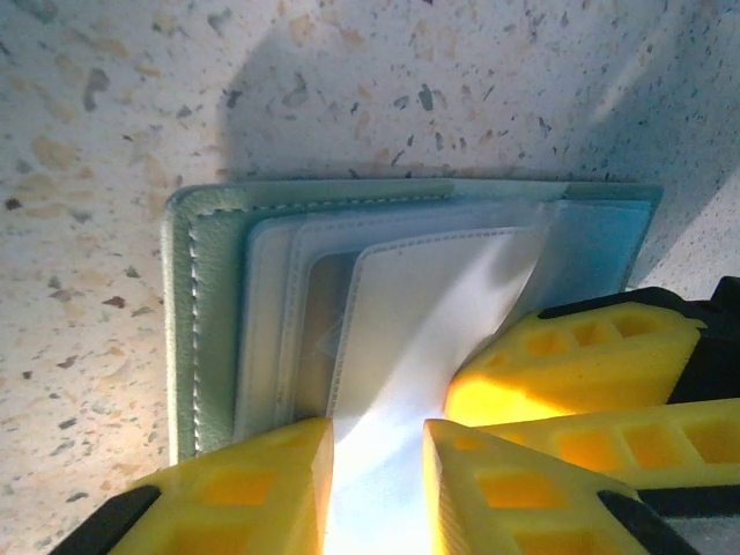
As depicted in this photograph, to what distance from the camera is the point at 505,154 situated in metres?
0.105

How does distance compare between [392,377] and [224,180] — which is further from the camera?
[392,377]

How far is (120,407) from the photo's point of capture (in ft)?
0.241

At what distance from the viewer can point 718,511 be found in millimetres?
72

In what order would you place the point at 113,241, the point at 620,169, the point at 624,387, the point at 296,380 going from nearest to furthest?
1. the point at 113,241
2. the point at 296,380
3. the point at 624,387
4. the point at 620,169

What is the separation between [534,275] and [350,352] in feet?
0.219

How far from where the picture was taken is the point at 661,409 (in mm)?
92

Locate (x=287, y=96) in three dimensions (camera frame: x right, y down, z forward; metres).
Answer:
(-0.013, -0.028, 0.069)

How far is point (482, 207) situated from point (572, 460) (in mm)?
57

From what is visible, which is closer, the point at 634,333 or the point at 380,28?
the point at 380,28

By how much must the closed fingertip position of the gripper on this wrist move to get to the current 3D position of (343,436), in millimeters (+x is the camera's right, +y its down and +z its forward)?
(-7, 2, 9)

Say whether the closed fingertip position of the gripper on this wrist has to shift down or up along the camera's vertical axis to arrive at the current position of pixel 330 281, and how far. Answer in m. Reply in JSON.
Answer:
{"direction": "up", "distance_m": 0.033}

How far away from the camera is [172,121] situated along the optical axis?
6.1 centimetres

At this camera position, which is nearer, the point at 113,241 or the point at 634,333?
the point at 113,241

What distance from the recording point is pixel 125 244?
6.4 centimetres

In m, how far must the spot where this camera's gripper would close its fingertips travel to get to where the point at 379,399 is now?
0.013

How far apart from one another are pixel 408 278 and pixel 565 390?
0.056 metres

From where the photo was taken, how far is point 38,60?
50mm

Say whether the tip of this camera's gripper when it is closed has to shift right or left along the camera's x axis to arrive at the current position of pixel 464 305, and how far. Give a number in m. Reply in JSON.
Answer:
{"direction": "right", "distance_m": 0.022}

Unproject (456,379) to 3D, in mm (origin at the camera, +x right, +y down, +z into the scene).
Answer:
(23, 27, 120)

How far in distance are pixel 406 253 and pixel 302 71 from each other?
3.9 centimetres

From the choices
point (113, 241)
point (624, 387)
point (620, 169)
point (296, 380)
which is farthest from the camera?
point (620, 169)

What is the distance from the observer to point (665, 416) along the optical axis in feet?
0.294

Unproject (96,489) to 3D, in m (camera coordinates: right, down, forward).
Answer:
(-0.047, 0.037, 0.077)

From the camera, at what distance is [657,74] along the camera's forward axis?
13.0 centimetres

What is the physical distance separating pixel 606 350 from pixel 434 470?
2.46 inches

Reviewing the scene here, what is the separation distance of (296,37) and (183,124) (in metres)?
0.021
